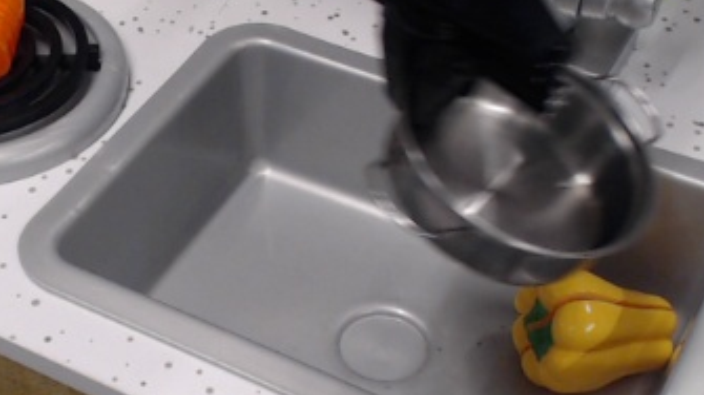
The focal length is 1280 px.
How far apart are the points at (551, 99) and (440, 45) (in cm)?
4.3
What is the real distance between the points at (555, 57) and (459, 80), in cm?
4.2
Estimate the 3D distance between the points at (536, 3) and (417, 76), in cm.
6.7
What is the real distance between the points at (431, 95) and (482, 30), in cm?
3.6
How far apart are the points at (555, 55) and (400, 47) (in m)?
0.064
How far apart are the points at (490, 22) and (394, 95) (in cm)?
6.9
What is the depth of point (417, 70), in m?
0.489
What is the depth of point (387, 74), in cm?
48.6
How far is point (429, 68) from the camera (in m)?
0.462
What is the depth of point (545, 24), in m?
0.431
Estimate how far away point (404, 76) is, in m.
0.484
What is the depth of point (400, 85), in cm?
48.6
